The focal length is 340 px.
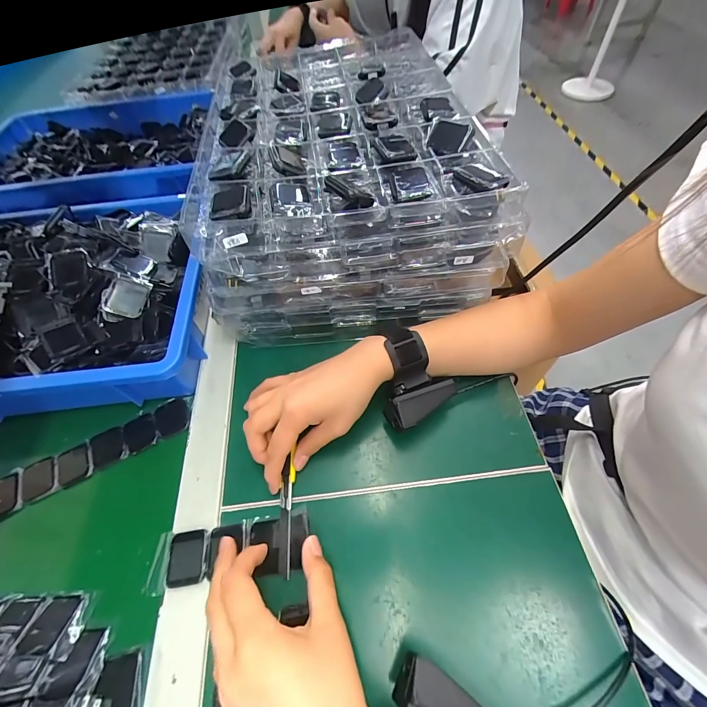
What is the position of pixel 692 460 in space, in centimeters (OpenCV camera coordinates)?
(24.3, 7.7, 24.0)

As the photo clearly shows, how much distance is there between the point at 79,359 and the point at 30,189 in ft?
1.319

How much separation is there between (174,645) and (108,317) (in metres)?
0.291

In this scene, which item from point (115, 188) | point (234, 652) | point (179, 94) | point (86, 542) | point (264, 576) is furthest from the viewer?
point (179, 94)

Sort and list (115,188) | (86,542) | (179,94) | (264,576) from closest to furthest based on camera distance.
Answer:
1. (264,576)
2. (86,542)
3. (115,188)
4. (179,94)

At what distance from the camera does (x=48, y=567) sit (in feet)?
0.957

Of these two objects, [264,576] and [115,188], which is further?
[115,188]

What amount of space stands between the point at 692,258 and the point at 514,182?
0.143 m

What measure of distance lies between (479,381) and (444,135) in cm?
25.4

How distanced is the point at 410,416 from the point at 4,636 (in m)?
0.358

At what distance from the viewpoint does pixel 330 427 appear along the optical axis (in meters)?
0.293

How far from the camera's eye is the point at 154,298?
0.353 meters

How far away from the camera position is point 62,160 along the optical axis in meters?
0.575

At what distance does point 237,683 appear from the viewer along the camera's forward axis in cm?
18.2

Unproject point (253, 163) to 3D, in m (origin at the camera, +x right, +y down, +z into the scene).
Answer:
(-0.108, -0.206, 0.363)

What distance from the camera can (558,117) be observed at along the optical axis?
6.403 ft

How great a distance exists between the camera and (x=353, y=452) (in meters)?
0.325

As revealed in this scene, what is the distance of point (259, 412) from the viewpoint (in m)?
0.295

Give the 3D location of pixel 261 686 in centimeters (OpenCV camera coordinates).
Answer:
(-5.0, 18.0, 18.1)

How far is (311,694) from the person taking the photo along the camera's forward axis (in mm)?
181

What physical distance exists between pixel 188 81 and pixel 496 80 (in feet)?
2.047
